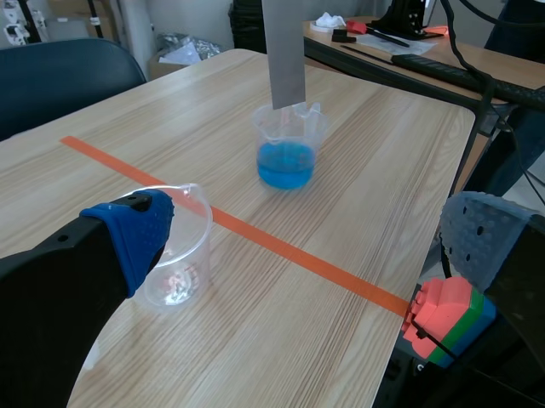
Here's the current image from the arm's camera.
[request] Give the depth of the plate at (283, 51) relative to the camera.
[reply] 36.7 cm
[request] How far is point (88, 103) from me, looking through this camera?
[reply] 65.8 cm
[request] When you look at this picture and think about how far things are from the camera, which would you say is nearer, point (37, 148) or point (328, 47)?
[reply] point (37, 148)
